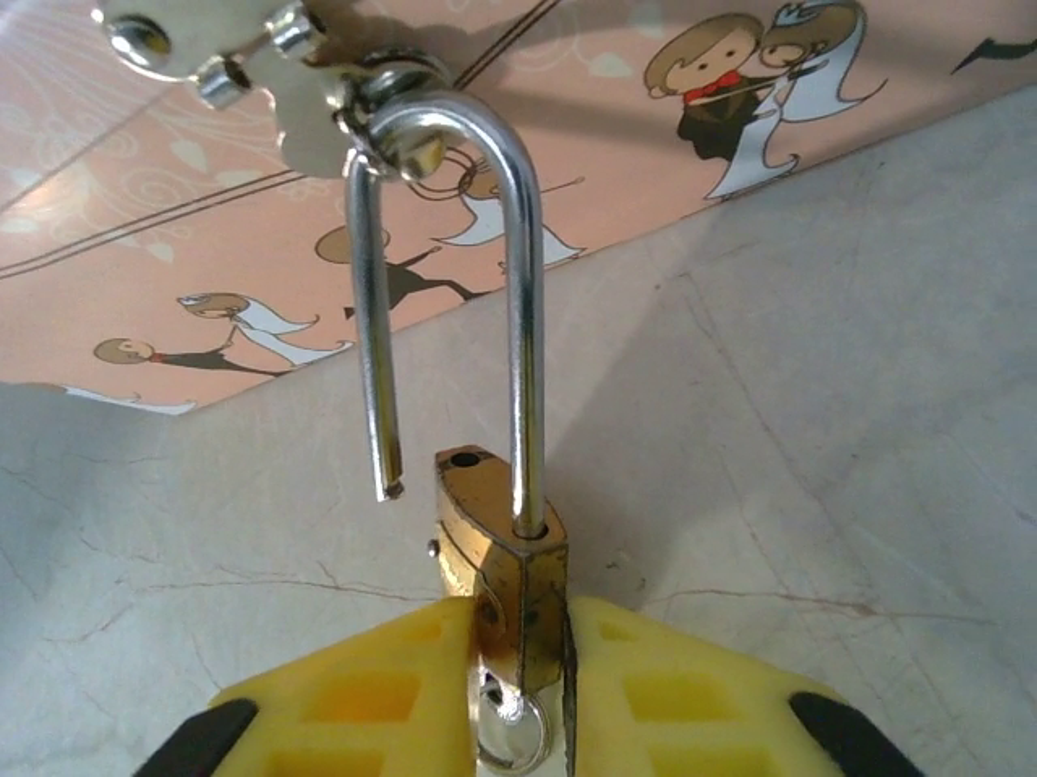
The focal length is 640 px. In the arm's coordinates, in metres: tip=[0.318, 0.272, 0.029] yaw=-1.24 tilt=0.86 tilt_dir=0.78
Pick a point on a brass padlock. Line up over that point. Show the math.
Brass padlock: pixel (499, 570)
Going straight down, the gripper lands at: (521, 630)
Error right in the picture ≈ 0.002 m
Error up in the picture ≈ 0.008 m
Picture right, in the arm's axes = (cos(yaw), sin(yaw)) = (cos(-1.24), sin(-1.24)) = (0.325, -0.946)
Picture up, in the arm's axes = (-sin(yaw), cos(yaw)) = (0.946, 0.325)
Move = error right * picture right + error up * picture up = 0.002 * (0.325, -0.946) + 0.008 * (0.946, 0.325) = (0.008, 0.001) m
Target = tip + move = (0.318, 0.272) + (0.008, 0.001) = (0.326, 0.273) m
Length of the move = sqrt(0.008^2 + 0.001^2) = 0.008 m
Lined up before moving (within 0.02 m)? 0.008 < 0.02, so yes
